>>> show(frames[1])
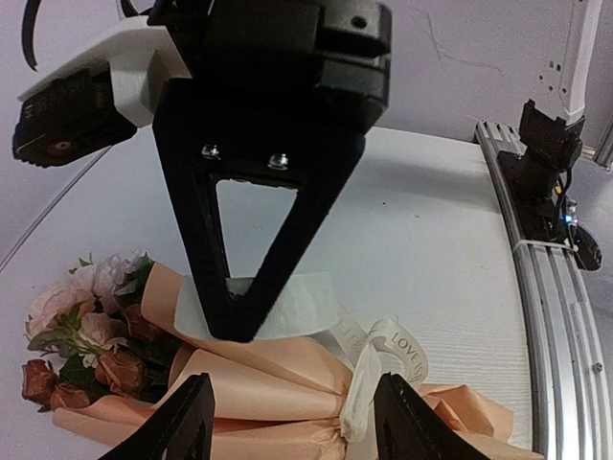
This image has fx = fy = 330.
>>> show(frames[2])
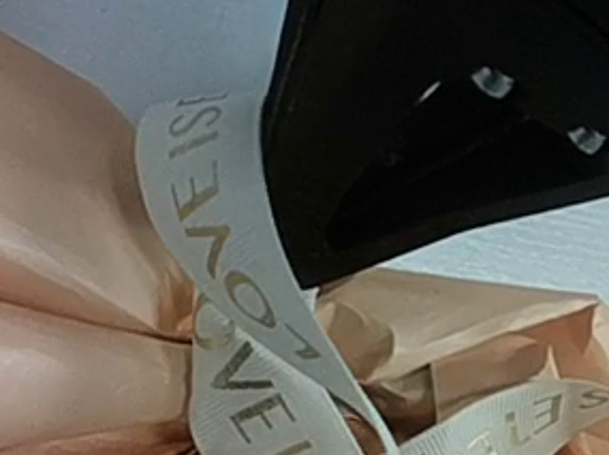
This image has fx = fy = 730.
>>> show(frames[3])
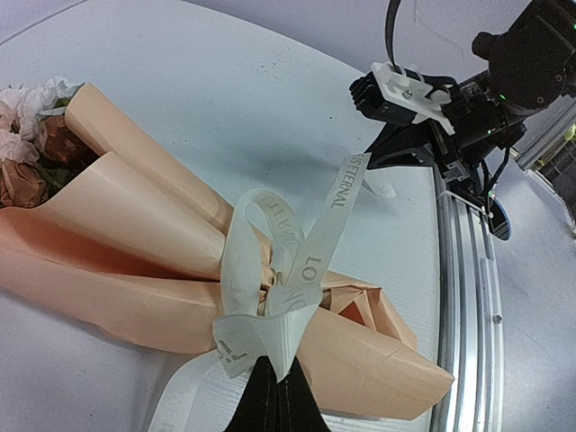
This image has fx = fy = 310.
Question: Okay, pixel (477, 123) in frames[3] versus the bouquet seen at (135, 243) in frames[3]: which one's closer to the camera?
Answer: Of pixel (477, 123) in frames[3] and the bouquet seen at (135, 243) in frames[3], the shallower in depth is the bouquet seen at (135, 243) in frames[3].

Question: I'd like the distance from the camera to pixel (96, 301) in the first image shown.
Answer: The depth at pixel (96, 301) in the first image shown is 27.6 cm.

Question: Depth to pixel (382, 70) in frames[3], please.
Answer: Pixel (382, 70) in frames[3] has a depth from the camera of 19.4 cm.

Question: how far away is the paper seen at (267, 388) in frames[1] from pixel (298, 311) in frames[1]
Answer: The vector from pixel (298, 311) in frames[1] to the paper seen at (267, 388) in frames[1] has a length of 9.6 cm.

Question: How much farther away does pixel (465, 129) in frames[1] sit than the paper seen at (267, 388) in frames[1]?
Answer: The front-to-back separation from the paper seen at (267, 388) in frames[1] back to pixel (465, 129) in frames[1] is 37.3 cm.

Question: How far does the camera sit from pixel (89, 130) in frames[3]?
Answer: The depth at pixel (89, 130) in frames[3] is 15.1 cm.

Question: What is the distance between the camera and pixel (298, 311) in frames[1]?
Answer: Pixel (298, 311) in frames[1] appears at a camera distance of 11.9 cm.

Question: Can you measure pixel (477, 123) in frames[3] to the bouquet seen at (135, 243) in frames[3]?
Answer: The real-world distance between pixel (477, 123) in frames[3] and the bouquet seen at (135, 243) in frames[3] is approximately 27.0 cm.

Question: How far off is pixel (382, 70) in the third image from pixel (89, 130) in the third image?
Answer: Pixel (89, 130) in the third image and pixel (382, 70) in the third image sit about 19.5 cm from each other.

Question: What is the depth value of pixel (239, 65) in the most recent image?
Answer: The z-distance from the camera to pixel (239, 65) in the most recent image is 41.2 cm.

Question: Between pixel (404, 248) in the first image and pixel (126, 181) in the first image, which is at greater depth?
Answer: Looking at pixel (404, 248) in the first image and pixel (126, 181) in the first image, the one further back is pixel (126, 181) in the first image.

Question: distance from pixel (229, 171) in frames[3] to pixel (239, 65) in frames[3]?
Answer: Going straight from pixel (229, 171) in frames[3] to pixel (239, 65) in frames[3] covers 21.1 cm.

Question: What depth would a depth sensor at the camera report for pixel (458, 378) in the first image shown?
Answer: The camera sees pixel (458, 378) in the first image shown at a depth of 25.5 cm.

